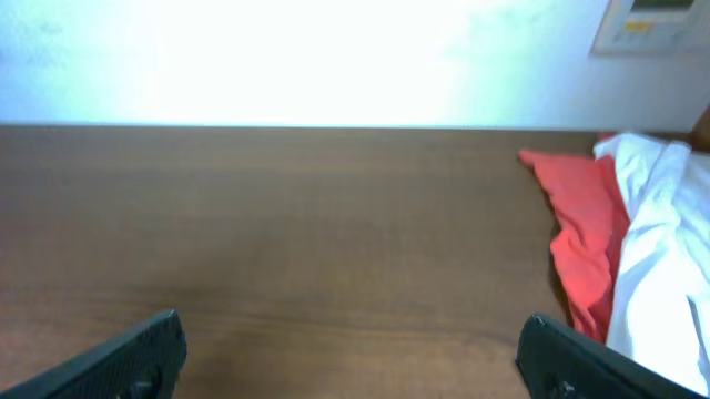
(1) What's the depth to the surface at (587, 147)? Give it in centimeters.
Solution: Approx. 59.9 centimeters
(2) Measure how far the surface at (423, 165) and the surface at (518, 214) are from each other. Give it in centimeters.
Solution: Approx. 16.0 centimeters
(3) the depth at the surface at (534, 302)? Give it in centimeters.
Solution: Approx. 36.6 centimeters
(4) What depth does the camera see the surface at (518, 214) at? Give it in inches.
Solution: Approx. 18.6 inches
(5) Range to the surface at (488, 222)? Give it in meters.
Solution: Approx. 0.462 meters
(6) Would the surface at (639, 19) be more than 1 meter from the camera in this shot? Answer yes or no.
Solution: No
